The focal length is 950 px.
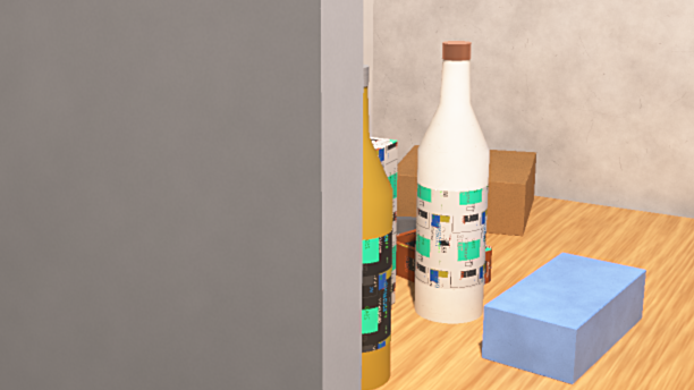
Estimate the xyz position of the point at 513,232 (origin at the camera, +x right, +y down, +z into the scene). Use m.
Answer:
(0.230, 0.052, 1.334)

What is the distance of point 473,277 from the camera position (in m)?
1.04

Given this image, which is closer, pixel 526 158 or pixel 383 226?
pixel 383 226

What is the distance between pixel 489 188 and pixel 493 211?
3.3 centimetres

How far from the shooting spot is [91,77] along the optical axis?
0.819ft

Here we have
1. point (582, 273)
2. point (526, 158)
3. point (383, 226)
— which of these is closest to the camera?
point (383, 226)

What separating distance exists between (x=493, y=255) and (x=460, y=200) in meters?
0.27

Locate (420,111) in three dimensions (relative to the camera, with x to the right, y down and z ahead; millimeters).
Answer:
(124, -142, 1621)

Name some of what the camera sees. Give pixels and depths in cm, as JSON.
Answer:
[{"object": "bottle", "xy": [451, 200], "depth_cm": 100.8}, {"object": "box", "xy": [563, 316], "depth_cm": 92.4}]

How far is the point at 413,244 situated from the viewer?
1220 millimetres

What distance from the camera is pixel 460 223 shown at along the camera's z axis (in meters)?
1.01

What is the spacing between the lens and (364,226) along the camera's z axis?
2.787 ft

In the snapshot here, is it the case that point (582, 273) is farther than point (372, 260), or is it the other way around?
point (582, 273)

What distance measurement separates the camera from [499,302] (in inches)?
37.69

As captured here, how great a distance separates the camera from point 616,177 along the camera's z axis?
1.49m

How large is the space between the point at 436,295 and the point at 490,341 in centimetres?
10.5

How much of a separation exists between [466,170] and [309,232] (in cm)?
78.5

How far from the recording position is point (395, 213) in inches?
41.99
